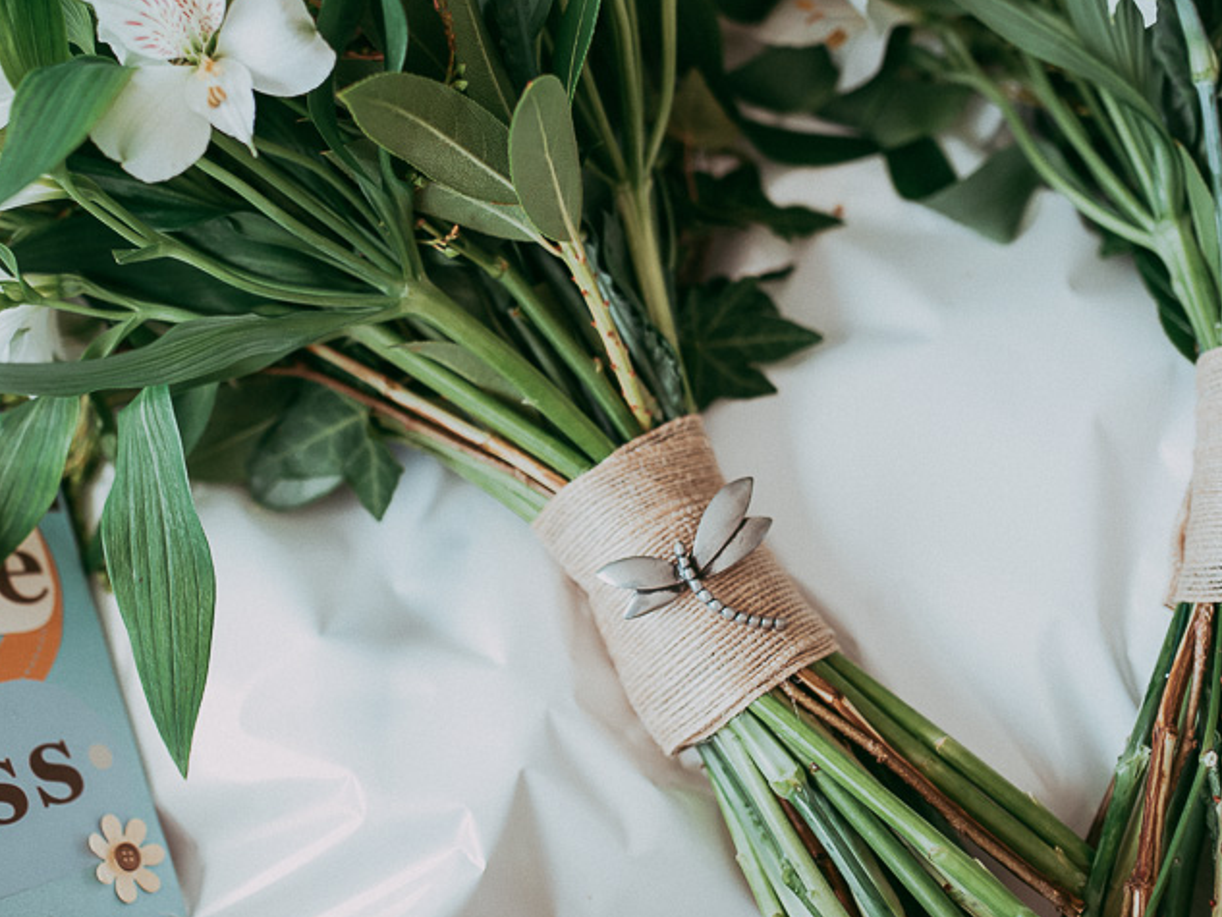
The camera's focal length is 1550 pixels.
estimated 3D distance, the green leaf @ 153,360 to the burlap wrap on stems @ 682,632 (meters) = 0.154
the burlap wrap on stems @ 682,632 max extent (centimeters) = 7.5
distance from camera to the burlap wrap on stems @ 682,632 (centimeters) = 40.8
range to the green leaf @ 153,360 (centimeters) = 37.0
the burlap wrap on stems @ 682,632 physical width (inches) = 1.9
